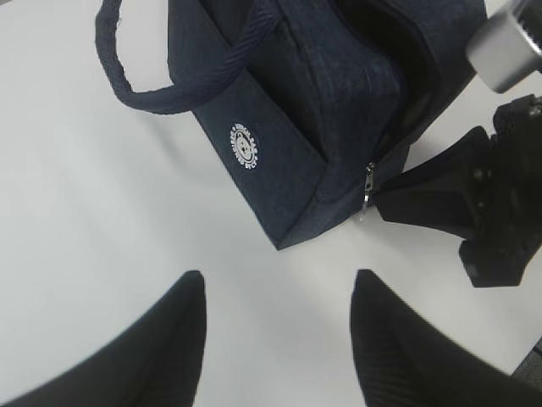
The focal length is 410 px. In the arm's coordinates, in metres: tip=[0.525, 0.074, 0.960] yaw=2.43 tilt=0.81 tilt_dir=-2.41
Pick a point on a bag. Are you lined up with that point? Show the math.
Bag: at (288, 111)
Spot straight below the gripper: (240, 353)
Gap right in the image ≈ 0.010 m
Gap up in the image ≈ 0.105 m
Image right, in the arm's axes = (cos(yaw), sin(yaw)) = (cos(2.43), sin(2.43)) = (-0.757, 0.653)
Image up, in the arm's axes = (-sin(yaw), cos(yaw)) = (-0.653, -0.757)
Move = gap right * image right + gap up * image up = 0.010 * (-0.757, 0.653) + 0.105 * (-0.653, -0.757) = (-0.076, -0.073) m
Goal = tip + move = (0.525, 0.074) + (-0.076, -0.073) = (0.449, 0.001) m
Length of the move = sqrt((-0.076)^2 + (-0.073)^2) = 0.105 m
Lined up (within 0.02 m)? 0.105 >= 0.02, so no
